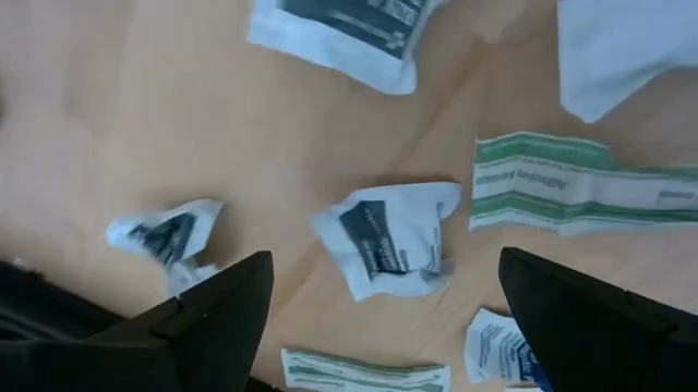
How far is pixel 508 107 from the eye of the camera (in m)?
0.10

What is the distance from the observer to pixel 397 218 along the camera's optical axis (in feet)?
0.42

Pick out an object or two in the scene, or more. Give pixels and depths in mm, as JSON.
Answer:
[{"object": "crumpled packet", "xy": [389, 236], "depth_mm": 131}]

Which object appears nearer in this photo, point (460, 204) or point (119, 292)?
point (460, 204)

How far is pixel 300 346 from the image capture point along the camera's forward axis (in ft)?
0.62

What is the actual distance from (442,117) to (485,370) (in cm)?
12.2

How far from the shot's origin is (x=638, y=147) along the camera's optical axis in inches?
3.98

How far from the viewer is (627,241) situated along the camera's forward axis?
0.12 m

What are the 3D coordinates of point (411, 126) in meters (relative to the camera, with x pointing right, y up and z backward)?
(0.019, 0.023, -0.111)

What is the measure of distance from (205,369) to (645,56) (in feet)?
0.40

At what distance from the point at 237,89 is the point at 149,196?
0.07 meters

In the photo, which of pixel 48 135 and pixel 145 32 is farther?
pixel 48 135

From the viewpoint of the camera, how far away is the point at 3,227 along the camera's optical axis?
0.573ft

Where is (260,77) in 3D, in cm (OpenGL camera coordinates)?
(-2.9, 3.8, -11.0)

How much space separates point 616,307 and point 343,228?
0.281 ft

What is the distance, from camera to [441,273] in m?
0.14

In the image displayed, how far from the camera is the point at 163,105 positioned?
12.1 cm

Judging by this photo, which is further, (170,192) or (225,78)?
(170,192)
